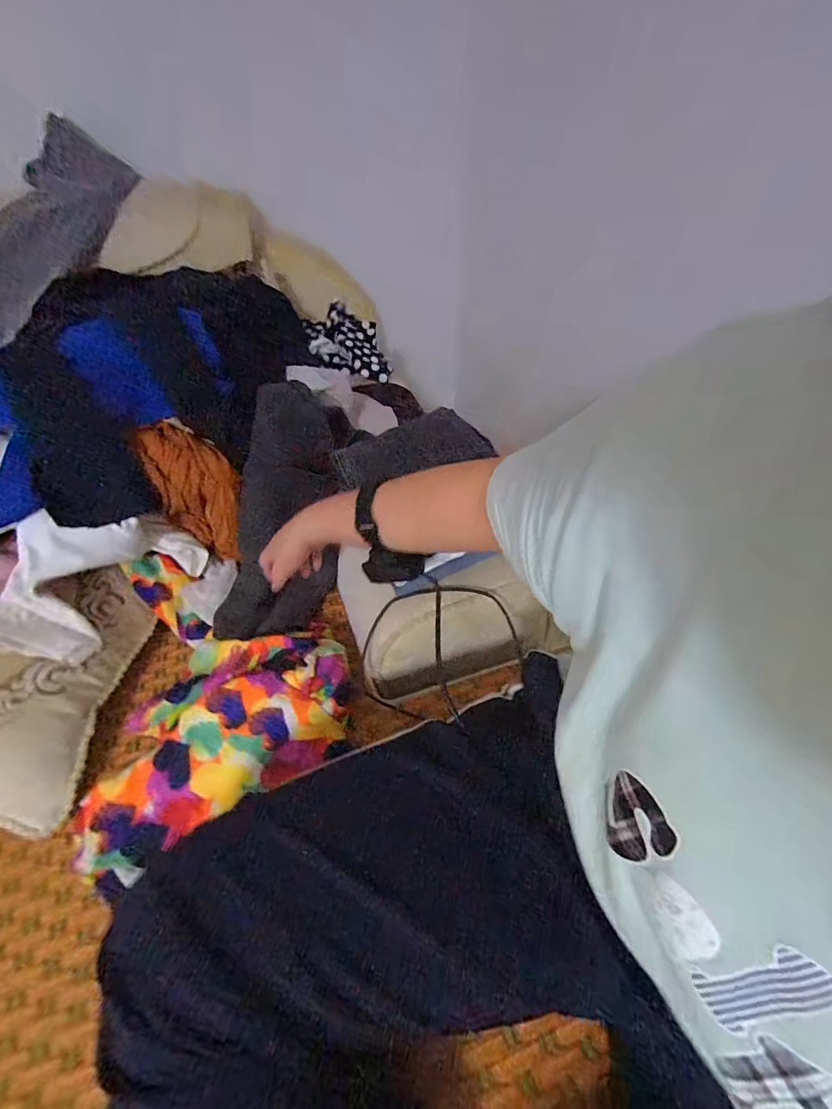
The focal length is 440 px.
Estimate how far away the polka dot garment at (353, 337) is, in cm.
113.5
